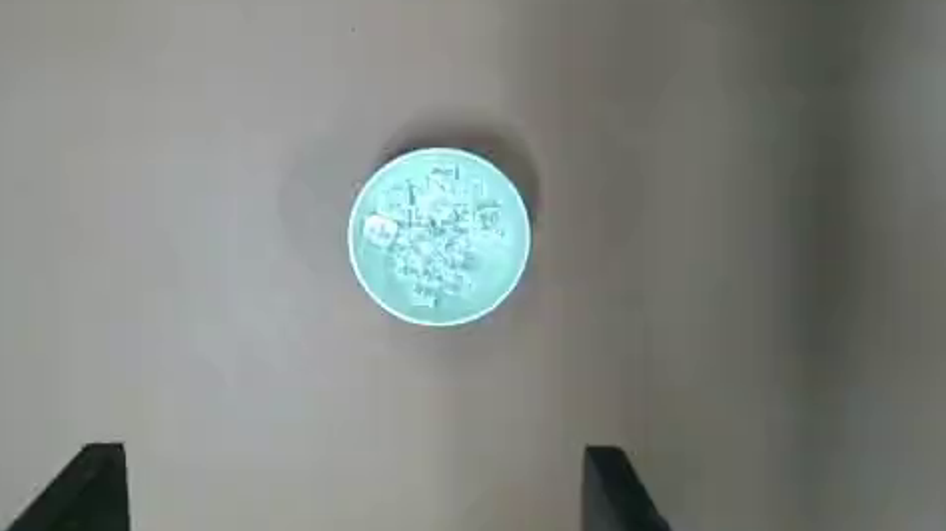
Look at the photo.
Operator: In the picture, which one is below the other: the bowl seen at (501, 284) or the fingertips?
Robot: the fingertips
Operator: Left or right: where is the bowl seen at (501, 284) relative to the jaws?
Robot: right
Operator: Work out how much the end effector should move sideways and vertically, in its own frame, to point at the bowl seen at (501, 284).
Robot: 79 mm right and 65 mm down
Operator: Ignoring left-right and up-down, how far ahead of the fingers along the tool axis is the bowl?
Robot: 437 mm
